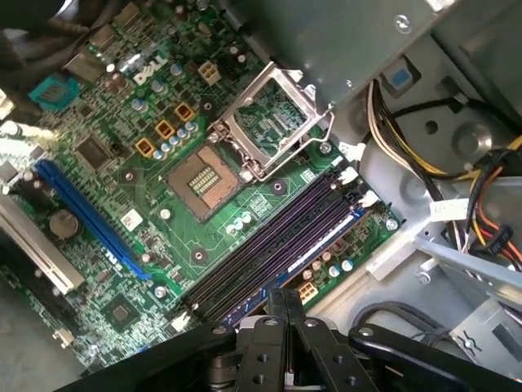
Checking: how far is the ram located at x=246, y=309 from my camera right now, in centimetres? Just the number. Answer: 21.2
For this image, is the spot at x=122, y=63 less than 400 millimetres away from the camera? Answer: Yes.
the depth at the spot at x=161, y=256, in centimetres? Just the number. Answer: 23.1
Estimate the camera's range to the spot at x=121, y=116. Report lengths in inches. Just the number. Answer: 8.9
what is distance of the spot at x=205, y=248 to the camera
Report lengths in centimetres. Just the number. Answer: 23.1
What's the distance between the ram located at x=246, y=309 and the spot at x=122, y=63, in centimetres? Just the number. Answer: 18.9
